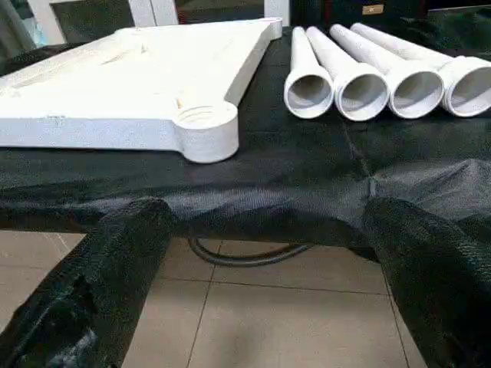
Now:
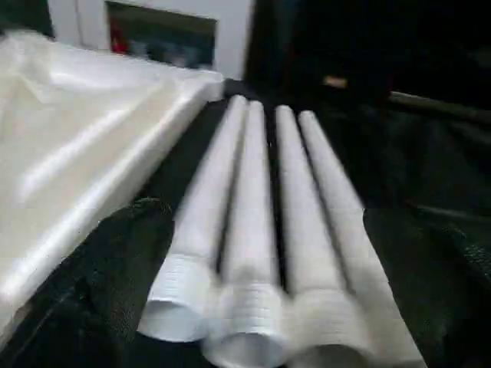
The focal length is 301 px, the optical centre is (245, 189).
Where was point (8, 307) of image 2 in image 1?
[211, 76]
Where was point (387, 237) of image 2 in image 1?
on the gripper
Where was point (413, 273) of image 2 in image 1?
on the gripper
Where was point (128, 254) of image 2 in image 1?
on the gripper
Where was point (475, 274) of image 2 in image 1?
on the gripper
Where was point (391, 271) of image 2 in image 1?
on the gripper
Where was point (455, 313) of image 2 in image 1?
on the gripper
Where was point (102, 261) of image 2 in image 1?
on the gripper
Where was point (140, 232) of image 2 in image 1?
on the gripper
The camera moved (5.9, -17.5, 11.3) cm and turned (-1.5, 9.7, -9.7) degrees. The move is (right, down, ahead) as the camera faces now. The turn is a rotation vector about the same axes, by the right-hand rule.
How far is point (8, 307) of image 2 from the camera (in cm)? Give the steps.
In image 1: (211, 76)
Lens distortion: small
Corrected for the turn = (211, 76) rotated by (1.5, -9.7, 9.7) degrees = (179, 55)
Shift in y = 55 - 307 = -252 px
Pixels from centre = 55 - 189 = -134 px
Depth = (focal length · move down - pixels from centre · move ahead) / shift = (301 · (-17.5) - (-134) · 11.3) / (-252) = (-5267.5 - (-1514.2)) / (-252) = -3753.3 / (-252) = 14.9 cm
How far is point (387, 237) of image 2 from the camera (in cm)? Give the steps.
In image 1: it moves with the camera, so can't triangulate
Depth by eye ≈ 8.6 cm
